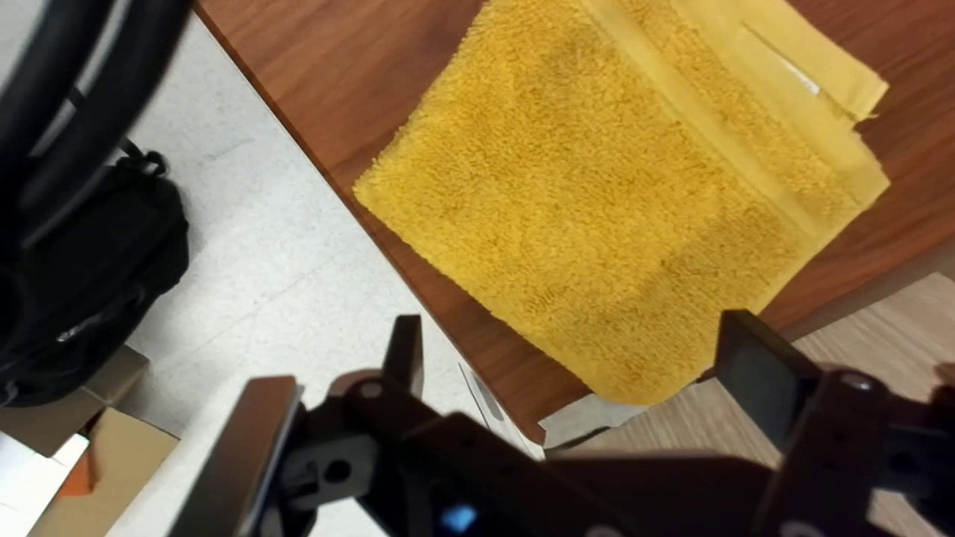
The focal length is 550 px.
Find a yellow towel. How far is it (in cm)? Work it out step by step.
Position in the image: (621, 172)
Opposite edges: (472, 28), (790, 277)
Size in pixels = √((790 - 472)² + (277 - 28)²) = 404 px
True size ≈ 17.5 cm
Distance = focal length · true size / size in pixels = 550 · 17.5 / 404 = 23.8 cm
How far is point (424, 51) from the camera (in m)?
0.239
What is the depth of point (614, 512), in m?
0.073
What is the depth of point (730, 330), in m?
0.153
